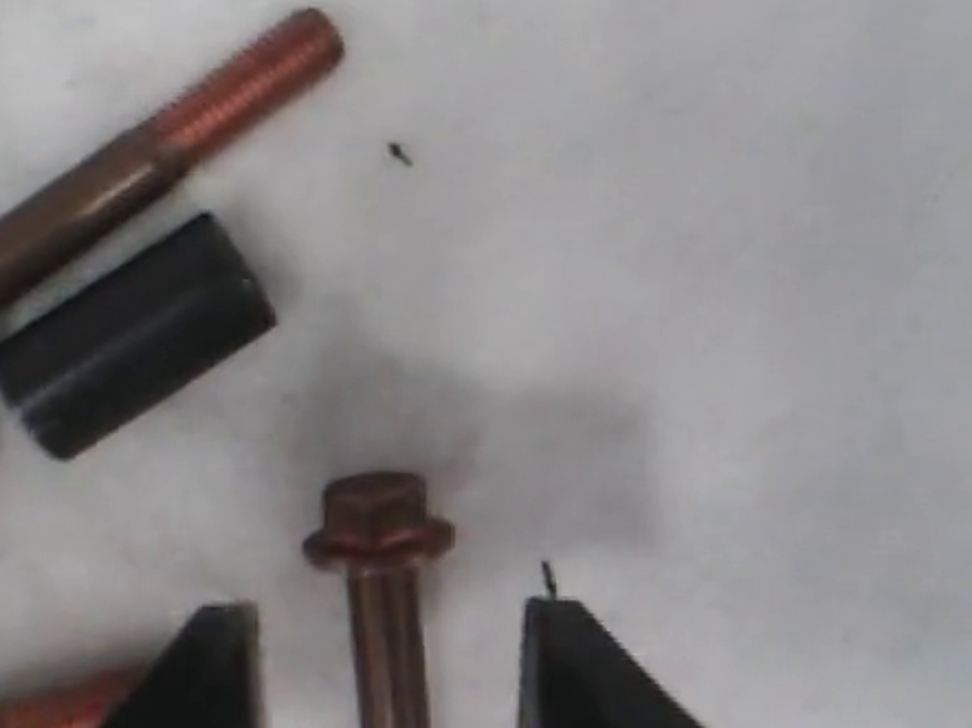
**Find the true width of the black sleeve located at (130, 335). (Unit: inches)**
About 0.6 inches across.

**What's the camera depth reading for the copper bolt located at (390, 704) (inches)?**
5.7 inches, roughly.

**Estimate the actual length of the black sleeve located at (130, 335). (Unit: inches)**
1.3 inches.

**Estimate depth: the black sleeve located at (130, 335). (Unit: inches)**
About 5.3 inches from the camera.

